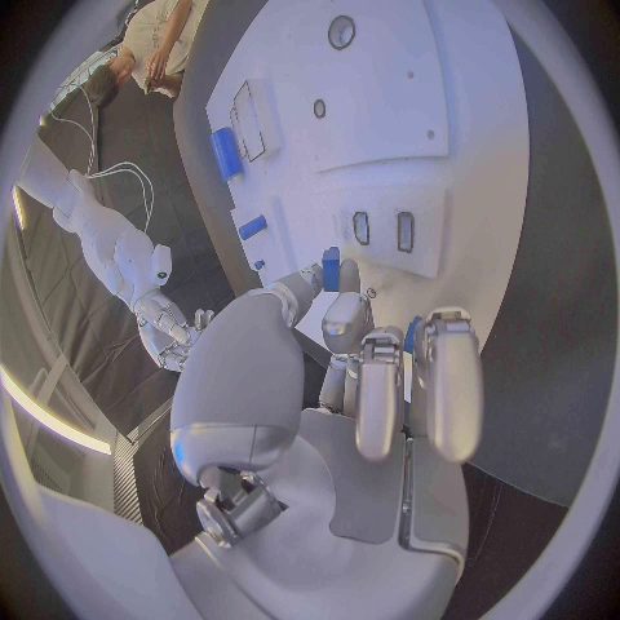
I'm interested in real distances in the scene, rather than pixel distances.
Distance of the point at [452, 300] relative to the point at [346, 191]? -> 10.9 cm.
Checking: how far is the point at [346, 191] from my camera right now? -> 12.9 cm.
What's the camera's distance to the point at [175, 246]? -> 82.6 cm.
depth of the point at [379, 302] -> 17.1 cm.
